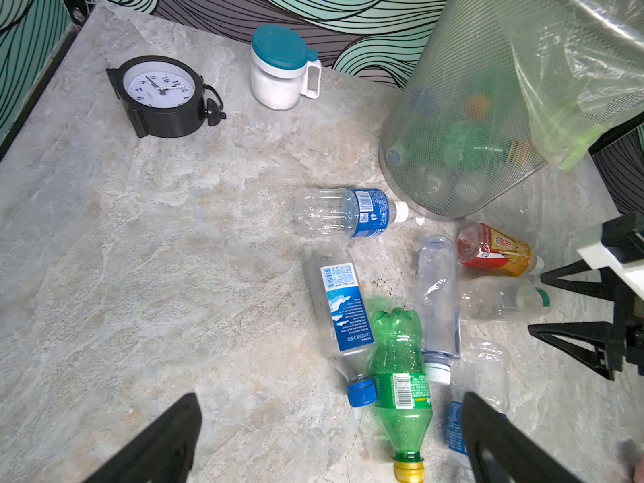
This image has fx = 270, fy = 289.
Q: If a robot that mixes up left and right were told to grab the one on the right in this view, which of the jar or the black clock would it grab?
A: the black clock
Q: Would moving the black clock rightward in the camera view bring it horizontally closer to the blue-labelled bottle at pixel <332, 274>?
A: yes
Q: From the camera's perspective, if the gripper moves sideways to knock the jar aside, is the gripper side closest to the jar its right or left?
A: left
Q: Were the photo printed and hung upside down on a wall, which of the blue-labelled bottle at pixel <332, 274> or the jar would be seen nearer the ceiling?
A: the blue-labelled bottle
